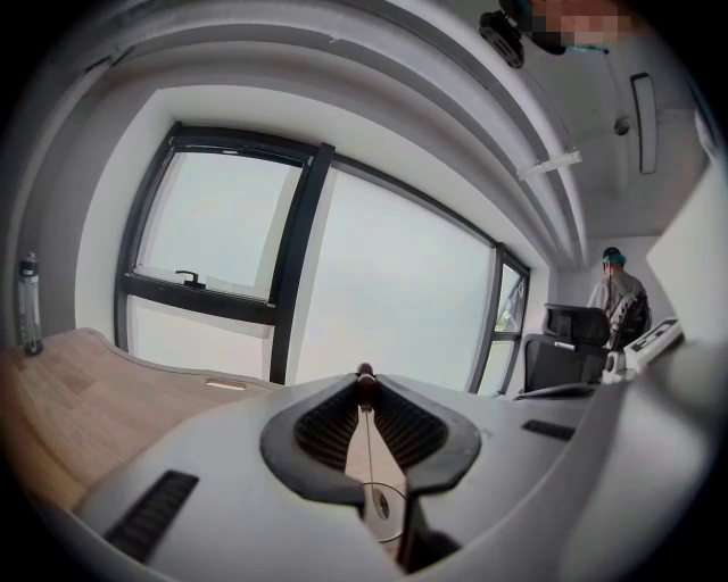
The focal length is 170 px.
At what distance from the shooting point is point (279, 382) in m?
0.704

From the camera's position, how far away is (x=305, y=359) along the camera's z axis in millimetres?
854

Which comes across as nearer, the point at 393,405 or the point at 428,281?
the point at 393,405

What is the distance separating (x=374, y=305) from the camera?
99.2 cm

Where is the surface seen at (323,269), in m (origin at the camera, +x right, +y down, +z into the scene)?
(-0.208, -0.107, 0.873)

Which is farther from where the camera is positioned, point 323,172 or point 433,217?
point 433,217

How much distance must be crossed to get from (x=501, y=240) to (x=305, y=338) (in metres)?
1.845

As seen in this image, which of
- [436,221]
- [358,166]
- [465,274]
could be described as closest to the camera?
[358,166]

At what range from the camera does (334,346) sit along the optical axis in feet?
2.997

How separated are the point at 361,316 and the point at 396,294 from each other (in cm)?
26.0

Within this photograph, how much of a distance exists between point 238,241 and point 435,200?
1228 mm

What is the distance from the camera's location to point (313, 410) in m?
0.058

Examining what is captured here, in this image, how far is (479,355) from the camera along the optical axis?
141.2cm

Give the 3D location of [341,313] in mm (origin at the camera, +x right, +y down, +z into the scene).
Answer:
(-118, 123, 920)

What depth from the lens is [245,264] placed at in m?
0.725

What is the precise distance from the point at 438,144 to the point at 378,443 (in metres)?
1.239

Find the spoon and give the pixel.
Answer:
(383,504)

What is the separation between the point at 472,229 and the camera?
48.81 inches
